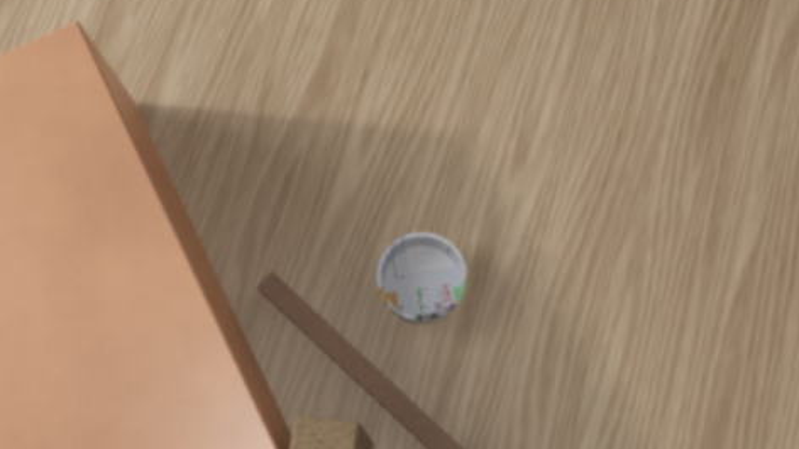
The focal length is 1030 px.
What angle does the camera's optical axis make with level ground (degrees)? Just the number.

74

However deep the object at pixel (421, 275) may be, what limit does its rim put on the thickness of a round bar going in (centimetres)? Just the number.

3.2

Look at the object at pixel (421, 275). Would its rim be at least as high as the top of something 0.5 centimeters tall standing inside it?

yes

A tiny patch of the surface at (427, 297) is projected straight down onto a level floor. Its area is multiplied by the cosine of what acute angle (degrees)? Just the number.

0

